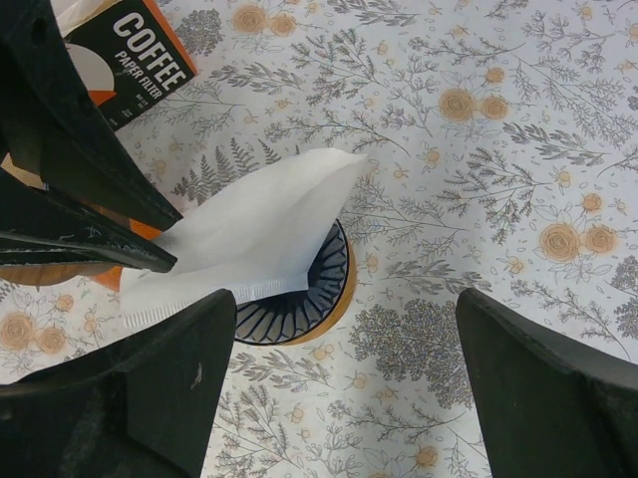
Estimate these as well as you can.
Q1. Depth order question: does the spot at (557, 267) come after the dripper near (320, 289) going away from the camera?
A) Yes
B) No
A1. A

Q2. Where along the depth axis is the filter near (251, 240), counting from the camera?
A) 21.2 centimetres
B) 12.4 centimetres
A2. A

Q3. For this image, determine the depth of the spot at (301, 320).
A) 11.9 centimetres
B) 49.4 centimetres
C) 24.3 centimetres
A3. C

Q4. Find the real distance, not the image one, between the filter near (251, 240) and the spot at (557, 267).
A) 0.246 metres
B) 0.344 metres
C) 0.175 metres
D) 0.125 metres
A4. B

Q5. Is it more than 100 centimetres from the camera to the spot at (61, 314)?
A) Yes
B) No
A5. B

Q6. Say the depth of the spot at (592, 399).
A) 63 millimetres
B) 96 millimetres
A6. A

